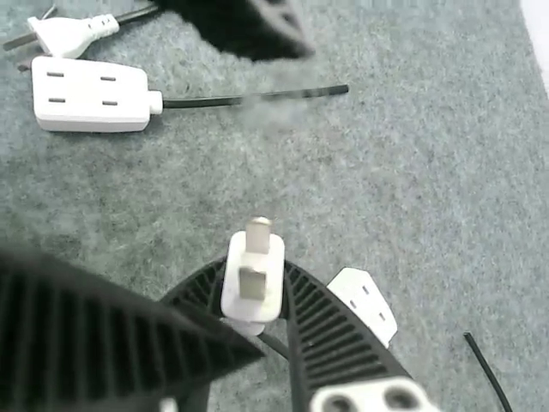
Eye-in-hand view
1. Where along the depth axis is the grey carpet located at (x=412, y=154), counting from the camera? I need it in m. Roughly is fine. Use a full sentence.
From where the picture was taken, the grey carpet located at (x=412, y=154) is about 0.29 metres away.
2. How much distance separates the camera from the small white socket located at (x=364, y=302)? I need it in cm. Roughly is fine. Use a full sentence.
The small white socket located at (x=364, y=302) is at a depth of 23 centimetres.
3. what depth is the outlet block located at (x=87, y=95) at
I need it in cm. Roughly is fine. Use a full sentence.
The outlet block located at (x=87, y=95) sits 18 centimetres from the camera.
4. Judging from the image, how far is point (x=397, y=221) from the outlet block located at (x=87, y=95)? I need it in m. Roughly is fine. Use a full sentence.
The estimated distance from the outlet block located at (x=87, y=95) to point (x=397, y=221) is 0.21 metres.
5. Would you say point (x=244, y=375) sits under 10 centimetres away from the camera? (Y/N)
N
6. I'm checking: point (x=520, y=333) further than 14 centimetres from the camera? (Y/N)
Y
